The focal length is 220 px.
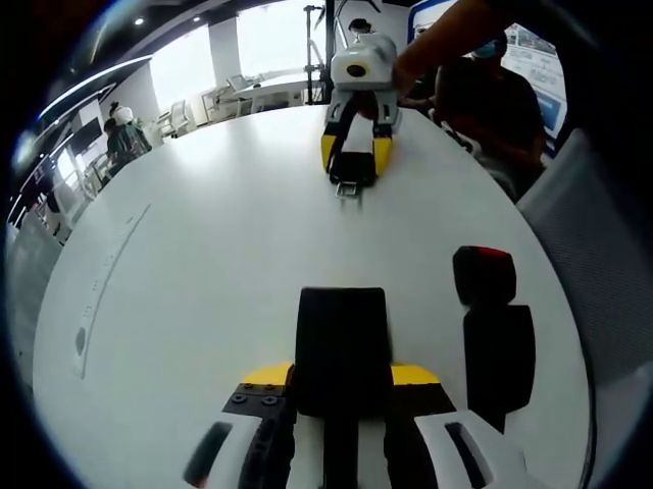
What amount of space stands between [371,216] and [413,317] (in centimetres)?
10.4

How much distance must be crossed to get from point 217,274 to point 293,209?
9.8cm

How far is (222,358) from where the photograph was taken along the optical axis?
125 mm

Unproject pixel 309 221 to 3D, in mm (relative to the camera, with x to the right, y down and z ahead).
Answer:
(-25, -36, 200)

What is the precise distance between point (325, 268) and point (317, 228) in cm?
4.5

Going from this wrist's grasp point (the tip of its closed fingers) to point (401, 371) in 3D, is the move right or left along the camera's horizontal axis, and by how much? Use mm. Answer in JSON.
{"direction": "right", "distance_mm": 28}

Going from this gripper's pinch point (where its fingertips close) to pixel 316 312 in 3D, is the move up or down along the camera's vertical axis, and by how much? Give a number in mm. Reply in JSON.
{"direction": "up", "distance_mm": 32}

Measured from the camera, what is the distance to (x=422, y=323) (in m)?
0.138

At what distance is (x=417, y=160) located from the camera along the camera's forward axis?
27.7cm

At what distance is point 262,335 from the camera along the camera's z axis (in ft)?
0.445

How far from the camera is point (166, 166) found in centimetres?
34.6

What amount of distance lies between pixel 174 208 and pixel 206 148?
0.224 m

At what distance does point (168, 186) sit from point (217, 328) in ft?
1.000

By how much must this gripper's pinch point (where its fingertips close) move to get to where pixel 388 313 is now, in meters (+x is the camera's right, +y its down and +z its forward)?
(0.033, -0.021, 0.029)

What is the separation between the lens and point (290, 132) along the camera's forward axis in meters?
0.357

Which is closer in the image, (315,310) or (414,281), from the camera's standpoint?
(315,310)

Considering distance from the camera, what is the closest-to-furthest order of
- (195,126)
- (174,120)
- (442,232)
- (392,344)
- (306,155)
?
(392,344) < (442,232) < (306,155) < (174,120) < (195,126)

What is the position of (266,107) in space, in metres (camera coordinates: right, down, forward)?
(-0.692, -1.521, 1.679)

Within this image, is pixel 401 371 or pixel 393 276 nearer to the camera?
pixel 401 371

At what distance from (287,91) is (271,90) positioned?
0.131 meters

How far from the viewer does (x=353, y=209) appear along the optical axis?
0.209 meters

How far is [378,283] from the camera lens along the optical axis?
159 mm

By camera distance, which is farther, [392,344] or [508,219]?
[508,219]

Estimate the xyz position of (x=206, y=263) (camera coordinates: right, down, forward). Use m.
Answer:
(-0.120, 0.003, 0.174)

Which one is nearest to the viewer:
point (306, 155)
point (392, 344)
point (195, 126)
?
point (392, 344)

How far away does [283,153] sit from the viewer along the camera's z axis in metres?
0.297

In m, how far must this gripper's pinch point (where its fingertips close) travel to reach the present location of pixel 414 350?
0.050
